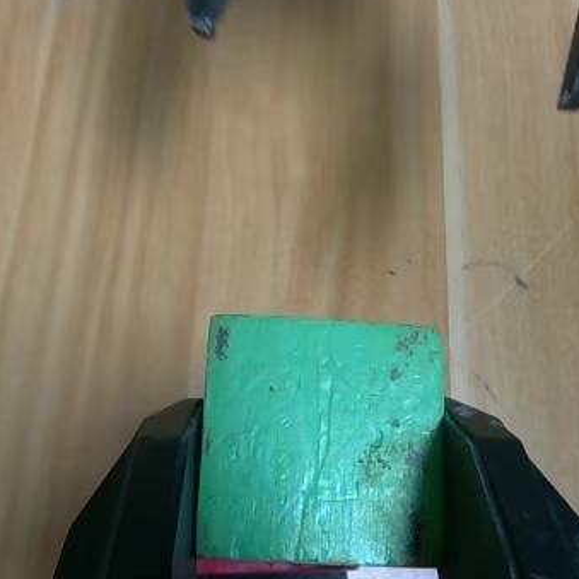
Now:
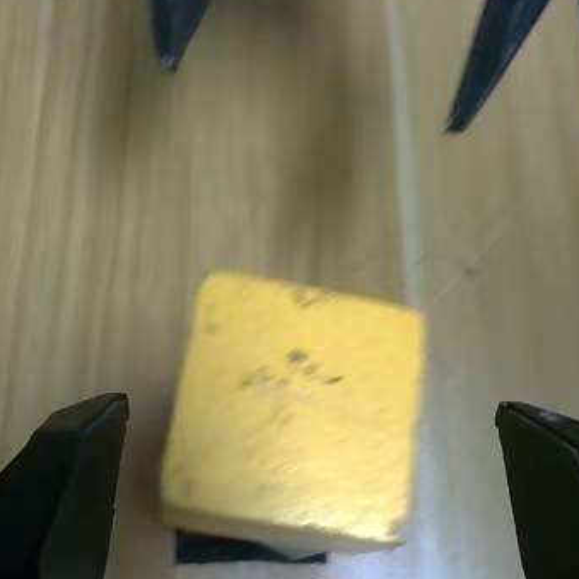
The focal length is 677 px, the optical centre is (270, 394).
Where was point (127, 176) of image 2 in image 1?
[137, 158]
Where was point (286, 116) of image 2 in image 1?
[319, 100]
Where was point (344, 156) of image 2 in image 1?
[383, 146]
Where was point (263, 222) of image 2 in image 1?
[289, 217]
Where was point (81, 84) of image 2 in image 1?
[91, 54]
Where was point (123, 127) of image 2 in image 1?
[136, 103]
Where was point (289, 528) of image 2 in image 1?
moved
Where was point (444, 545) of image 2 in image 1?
out of view
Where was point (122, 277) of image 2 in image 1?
[125, 271]
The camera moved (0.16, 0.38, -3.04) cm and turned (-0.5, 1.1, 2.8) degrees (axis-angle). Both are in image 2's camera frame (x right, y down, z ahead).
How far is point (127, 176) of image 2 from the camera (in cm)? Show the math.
Same point in image 1: (137, 158)
Lens distortion: small
With the camera's turn undone = (137, 158) rotated by (0.5, -1.1, -2.8) degrees = (111, 158)
Shift in y = 158 - 176 = -18 px
Pixels from centre = 158 - 394 = -236 px
Depth = (focal length × move down - pixels from centre × move ahead) / shift = (677 × 0.38 - (-236) × (-3.04)) / (-18) = (257.26 - 717.44) / (-18) = -460.18 / (-18) = 25.6 cm
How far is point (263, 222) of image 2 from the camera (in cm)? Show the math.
Same point in image 1: (289, 217)
Lens distortion: small
With the camera's turn undone = (289, 217) rotated by (0.5, -1.1, -2.8) degrees = (267, 210)
Shift in y = 210 - 222 = -12 px
Pixels from centre = 210 - 394 = -184 px
Depth = (focal length × move down - pixels from centre × move ahead) / shift = (677 × 0.38 - (-184) × (-3.04)) / (-12) = (257.26 - 559.36) / (-12) = -302.1 / (-12) = 25.2 cm
